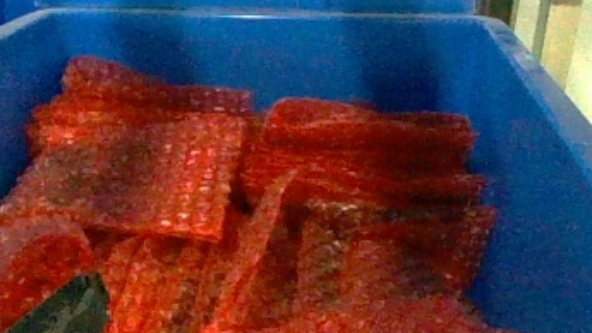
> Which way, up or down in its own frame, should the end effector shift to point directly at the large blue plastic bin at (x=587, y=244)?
down
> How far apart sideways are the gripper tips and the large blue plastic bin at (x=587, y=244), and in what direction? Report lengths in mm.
right by 90 mm
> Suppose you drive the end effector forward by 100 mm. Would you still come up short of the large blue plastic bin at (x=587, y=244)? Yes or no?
yes
